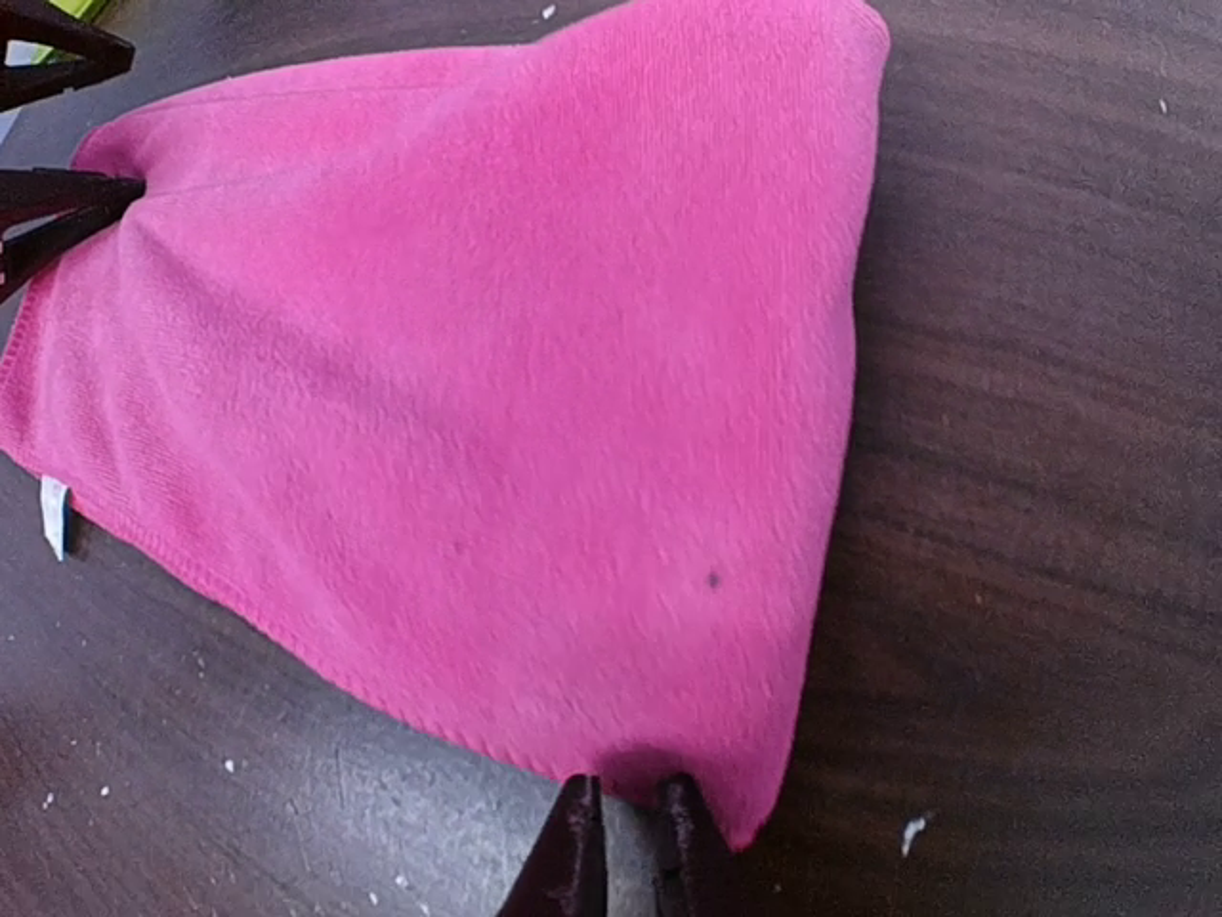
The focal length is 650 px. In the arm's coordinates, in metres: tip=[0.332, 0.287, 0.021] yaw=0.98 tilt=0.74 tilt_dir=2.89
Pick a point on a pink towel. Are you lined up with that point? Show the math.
Pink towel: pixel (451, 362)
Spot straight below the gripper: (630, 801)
Error right in the picture ~ -0.032 m
Error up in the picture ~ 0.076 m
Picture right, in the arm's axes = (cos(yaw), sin(yaw)) = (cos(0.98), sin(0.98)) = (0.557, 0.830)
Picture up, in the arm's axes = (-sin(yaw), cos(yaw)) = (-0.830, 0.557)
Move = error right * picture right + error up * picture up = -0.032 * (0.557, 0.830) + 0.076 * (-0.830, 0.557) = (-0.081, 0.016) m
Target = tip + move = (0.332, 0.287) + (-0.081, 0.016) = (0.251, 0.303) m
Distance to move = sqrt((-0.081)**2 + 0.016**2) = 0.083 m
Lined up (within 0.02 m)? 0.083 >= 0.02, so no
